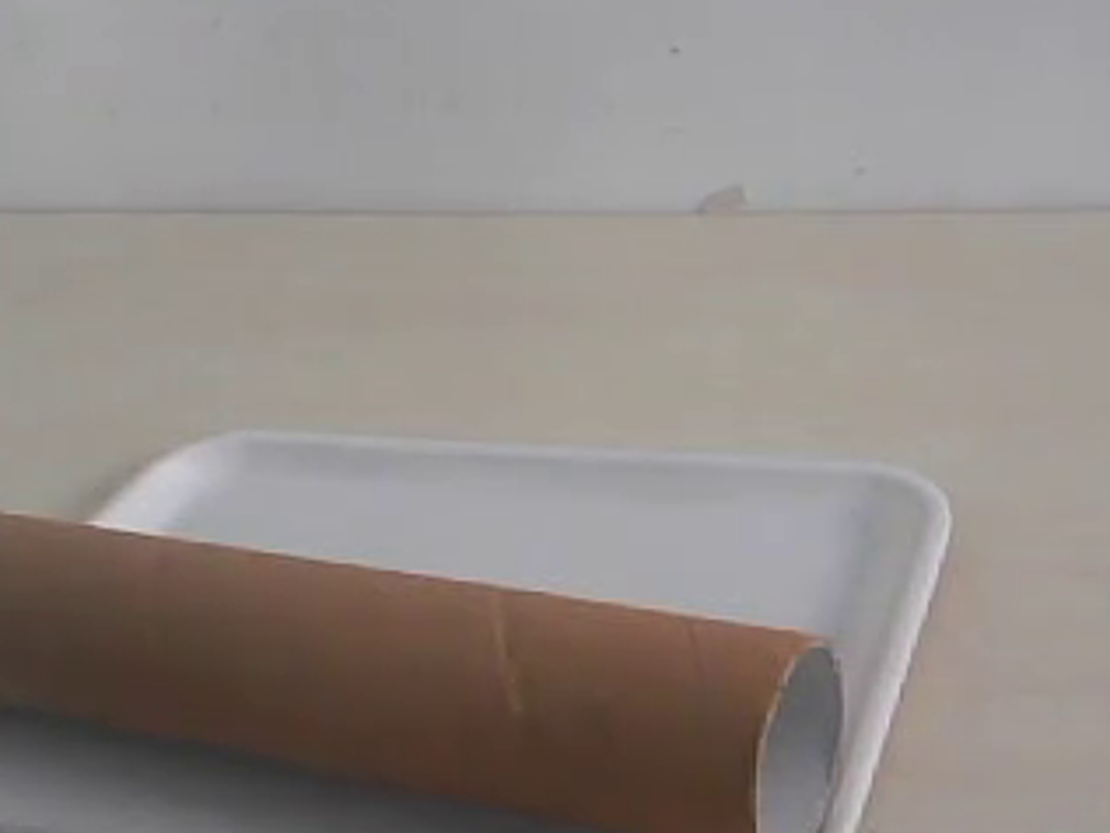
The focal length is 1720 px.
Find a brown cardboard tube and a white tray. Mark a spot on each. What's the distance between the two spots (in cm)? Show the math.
Brown cardboard tube: at (625, 719), depth ≈ 36.1 cm
White tray: at (803, 544), depth ≈ 49.6 cm
Gap in the image plane ≈ 6.3 cm
Depth gap = 49.6 − 36.1 = 13.5 cm
Distance = √(gap in the image plane² + depth gap²) = √(6.3² + 13.5²) = 14.9 cm
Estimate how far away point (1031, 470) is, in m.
0.520
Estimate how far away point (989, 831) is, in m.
0.394
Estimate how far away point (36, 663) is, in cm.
43.7
